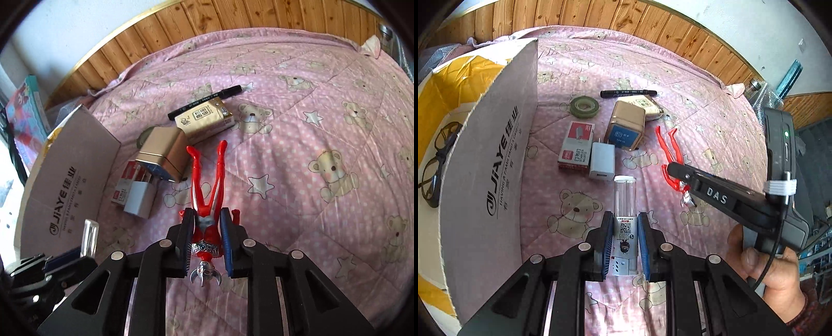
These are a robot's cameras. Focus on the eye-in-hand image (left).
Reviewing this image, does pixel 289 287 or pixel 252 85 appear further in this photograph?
pixel 252 85

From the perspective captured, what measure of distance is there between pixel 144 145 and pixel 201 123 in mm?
77

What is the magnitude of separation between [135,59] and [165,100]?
36.8 centimetres

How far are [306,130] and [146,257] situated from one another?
0.685ft

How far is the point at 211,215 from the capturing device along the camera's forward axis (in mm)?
114

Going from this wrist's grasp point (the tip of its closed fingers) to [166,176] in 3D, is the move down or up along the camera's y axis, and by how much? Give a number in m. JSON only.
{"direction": "up", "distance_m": 0.030}

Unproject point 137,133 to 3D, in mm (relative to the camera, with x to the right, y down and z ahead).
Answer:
(-130, -72, 281)

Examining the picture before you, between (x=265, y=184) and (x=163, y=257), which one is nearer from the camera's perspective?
(x=163, y=257)

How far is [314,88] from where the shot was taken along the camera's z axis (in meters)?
0.198

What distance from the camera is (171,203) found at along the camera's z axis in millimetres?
181

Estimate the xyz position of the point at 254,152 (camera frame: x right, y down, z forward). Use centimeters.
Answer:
(5.8, -2.3, 17.8)

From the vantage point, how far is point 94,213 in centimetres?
20.9

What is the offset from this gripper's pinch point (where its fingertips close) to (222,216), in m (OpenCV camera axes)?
(0.011, -0.005, -0.020)

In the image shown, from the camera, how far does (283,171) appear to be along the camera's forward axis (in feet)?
0.508

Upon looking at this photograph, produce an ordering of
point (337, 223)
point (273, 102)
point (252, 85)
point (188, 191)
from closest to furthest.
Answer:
1. point (337, 223)
2. point (188, 191)
3. point (273, 102)
4. point (252, 85)

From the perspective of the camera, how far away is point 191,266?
0.138 meters

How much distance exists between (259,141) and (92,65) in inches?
29.43

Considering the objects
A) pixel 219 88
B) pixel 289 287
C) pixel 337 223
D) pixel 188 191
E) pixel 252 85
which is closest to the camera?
pixel 289 287

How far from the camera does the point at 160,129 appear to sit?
186mm

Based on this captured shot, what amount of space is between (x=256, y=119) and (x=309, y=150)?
0.083 metres

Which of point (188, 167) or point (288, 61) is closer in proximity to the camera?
point (188, 167)

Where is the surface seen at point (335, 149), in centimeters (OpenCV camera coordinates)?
(15.5, -2.5, 14.1)

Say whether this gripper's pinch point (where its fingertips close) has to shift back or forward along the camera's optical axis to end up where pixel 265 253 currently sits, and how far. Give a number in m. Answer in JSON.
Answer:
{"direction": "back", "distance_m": 0.061}

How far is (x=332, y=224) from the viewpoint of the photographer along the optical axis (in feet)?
0.360

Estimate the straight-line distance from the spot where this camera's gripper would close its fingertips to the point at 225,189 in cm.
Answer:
4.7

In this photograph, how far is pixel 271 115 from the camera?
19.7 centimetres

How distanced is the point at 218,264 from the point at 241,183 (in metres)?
0.085
